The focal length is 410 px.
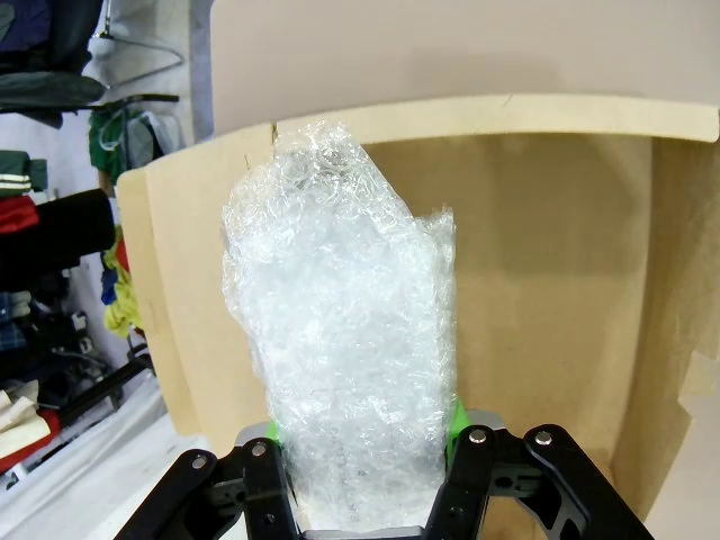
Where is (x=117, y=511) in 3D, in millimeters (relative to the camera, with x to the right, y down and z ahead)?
(-755, 719, 943)

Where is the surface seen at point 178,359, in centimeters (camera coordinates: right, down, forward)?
(-14.2, 6.3, 28.6)

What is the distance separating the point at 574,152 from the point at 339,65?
0.148 metres

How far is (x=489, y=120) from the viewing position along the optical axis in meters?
0.128

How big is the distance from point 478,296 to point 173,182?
19.9 cm

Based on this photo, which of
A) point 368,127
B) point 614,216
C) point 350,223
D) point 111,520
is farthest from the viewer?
point 111,520

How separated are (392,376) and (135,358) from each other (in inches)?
70.19

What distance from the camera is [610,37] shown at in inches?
6.72

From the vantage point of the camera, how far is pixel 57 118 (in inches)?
48.01

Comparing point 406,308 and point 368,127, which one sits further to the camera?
point 368,127

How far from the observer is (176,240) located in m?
0.240

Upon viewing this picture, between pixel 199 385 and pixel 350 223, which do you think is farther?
pixel 199 385

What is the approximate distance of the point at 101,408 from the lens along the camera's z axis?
1769 mm

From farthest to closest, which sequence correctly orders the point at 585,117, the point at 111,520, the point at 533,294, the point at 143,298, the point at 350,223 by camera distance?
the point at 111,520
the point at 143,298
the point at 533,294
the point at 585,117
the point at 350,223

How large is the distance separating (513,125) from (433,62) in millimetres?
112

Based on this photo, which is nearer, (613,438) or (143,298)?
(613,438)

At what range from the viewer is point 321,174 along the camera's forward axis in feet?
0.295

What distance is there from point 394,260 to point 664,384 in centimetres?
17.8

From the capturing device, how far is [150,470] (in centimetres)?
114.9

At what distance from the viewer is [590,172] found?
0.198 meters

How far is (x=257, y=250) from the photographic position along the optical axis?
0.095 metres

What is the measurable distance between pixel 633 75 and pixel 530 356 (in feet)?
0.593

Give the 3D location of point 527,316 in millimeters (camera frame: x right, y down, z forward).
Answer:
(99, 24, 234)
